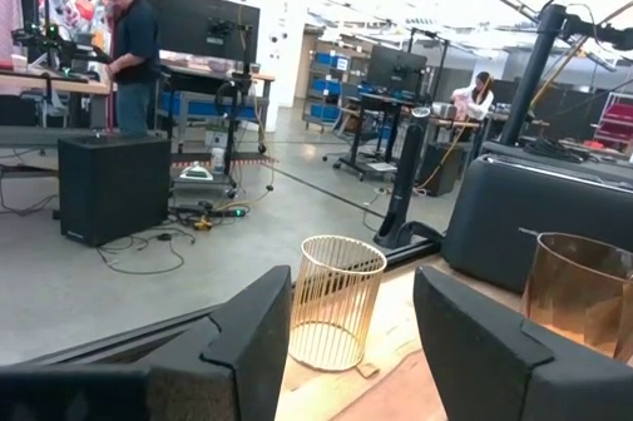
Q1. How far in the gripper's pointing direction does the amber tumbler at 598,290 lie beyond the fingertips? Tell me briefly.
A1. The amber tumbler at 598,290: 136mm.

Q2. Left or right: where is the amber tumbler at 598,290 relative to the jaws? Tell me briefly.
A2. Confirmed: right.

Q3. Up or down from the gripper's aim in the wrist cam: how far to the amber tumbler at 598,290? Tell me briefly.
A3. 83mm down.

